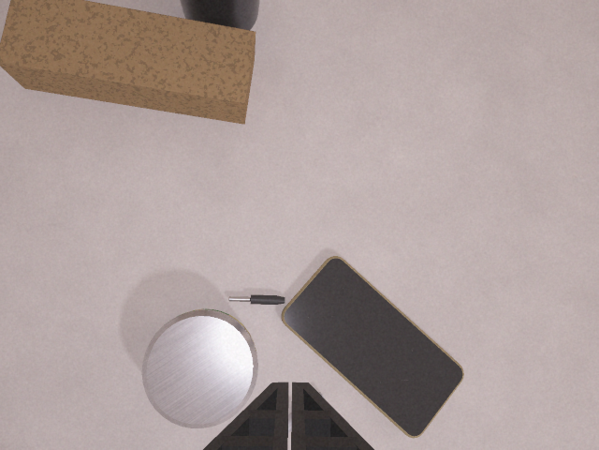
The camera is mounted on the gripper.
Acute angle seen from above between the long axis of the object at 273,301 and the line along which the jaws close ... 1 deg
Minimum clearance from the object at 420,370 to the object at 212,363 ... 0.028 meters
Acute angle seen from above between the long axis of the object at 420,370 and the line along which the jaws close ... 41 deg
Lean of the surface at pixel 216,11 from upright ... 2 deg
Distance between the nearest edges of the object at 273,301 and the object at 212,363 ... 0.010 meters
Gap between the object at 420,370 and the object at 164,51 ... 0.138 meters
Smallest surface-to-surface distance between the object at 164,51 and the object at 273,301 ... 0.148 meters
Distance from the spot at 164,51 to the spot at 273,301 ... 0.216 meters
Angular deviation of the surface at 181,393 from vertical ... 90 deg
